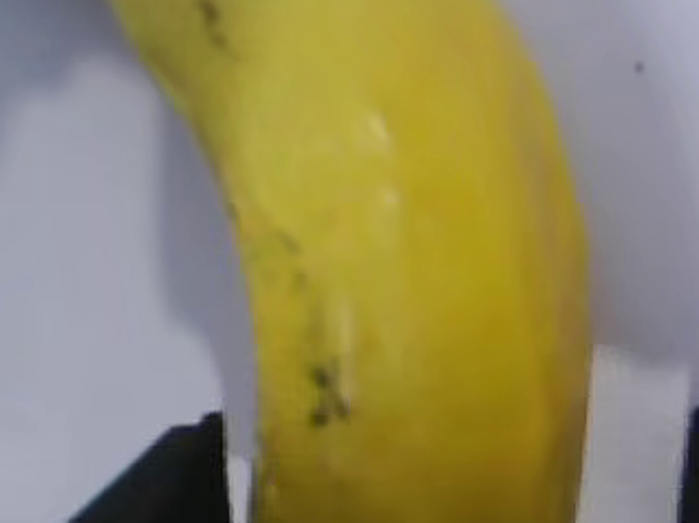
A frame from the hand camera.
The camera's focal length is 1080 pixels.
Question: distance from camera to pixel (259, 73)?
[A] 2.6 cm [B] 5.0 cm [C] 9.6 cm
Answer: [C]

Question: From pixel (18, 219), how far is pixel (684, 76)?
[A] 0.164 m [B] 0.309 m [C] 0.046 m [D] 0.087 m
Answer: [D]

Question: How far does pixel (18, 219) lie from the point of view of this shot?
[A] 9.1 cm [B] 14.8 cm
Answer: [B]

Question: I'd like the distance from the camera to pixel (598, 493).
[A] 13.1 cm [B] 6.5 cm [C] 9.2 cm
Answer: [A]

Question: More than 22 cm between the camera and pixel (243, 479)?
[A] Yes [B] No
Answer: [B]

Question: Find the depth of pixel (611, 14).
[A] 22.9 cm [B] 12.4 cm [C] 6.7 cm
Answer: [B]

